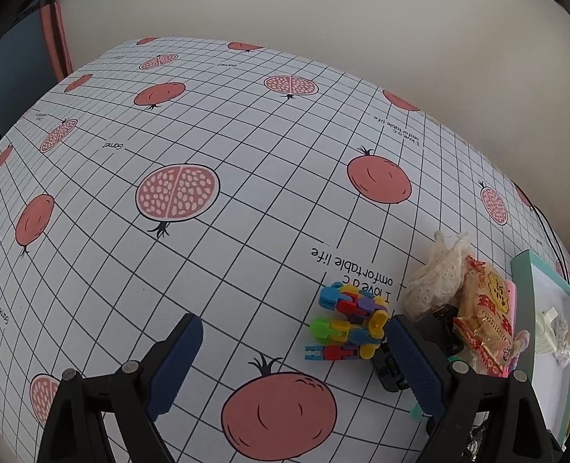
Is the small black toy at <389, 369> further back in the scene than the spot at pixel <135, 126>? Nope.
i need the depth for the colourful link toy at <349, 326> 4.5 inches.
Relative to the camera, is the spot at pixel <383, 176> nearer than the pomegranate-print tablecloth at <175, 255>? Nope.
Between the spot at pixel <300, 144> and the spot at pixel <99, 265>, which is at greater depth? The spot at pixel <300, 144>.
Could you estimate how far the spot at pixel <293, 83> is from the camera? 11.2 inches.
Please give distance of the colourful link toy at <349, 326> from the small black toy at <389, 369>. 1.5 inches.
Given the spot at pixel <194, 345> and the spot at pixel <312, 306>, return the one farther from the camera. The spot at pixel <312, 306>.
